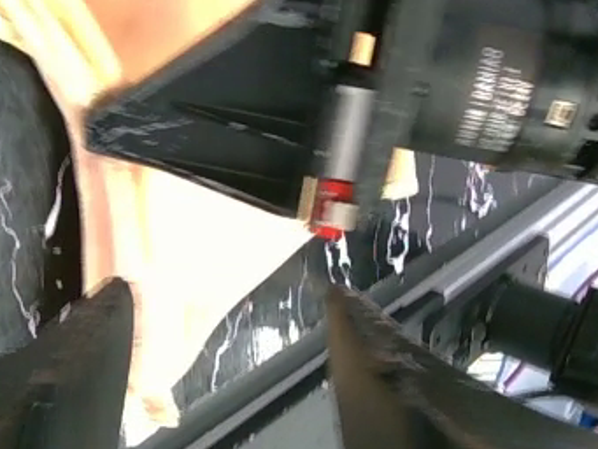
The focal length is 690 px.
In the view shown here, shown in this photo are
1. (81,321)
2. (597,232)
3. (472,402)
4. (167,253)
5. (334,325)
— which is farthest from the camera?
(597,232)

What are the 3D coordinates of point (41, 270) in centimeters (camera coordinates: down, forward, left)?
(1.8, 25.6, 9.9)

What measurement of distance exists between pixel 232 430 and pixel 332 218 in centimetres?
21.6

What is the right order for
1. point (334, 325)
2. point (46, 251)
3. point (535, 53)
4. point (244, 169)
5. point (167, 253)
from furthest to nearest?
point (167, 253) → point (46, 251) → point (244, 169) → point (535, 53) → point (334, 325)

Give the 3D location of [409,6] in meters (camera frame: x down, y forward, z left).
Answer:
(-0.055, 0.174, -0.028)

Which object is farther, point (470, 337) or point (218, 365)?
point (470, 337)

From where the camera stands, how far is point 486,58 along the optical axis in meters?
0.190

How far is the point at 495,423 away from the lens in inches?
2.94

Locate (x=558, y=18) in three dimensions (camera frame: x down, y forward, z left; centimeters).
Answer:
(-5.7, 19.2, -7.1)

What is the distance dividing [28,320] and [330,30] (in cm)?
16.1

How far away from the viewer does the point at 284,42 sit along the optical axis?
201 millimetres

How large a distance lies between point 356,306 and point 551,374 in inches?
17.49

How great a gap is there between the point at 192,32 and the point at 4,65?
8.4 cm

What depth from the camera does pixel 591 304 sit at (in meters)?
0.513

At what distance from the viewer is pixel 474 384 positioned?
0.092 meters

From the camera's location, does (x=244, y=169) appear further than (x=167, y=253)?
No

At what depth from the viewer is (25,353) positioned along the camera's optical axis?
0.313 ft

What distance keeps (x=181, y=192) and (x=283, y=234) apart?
8.1 centimetres

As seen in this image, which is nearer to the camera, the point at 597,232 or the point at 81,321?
the point at 81,321

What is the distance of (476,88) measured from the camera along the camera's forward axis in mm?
193

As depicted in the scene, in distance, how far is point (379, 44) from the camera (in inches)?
7.23

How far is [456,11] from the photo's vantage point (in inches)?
7.44

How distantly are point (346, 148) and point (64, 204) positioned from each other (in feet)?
0.400
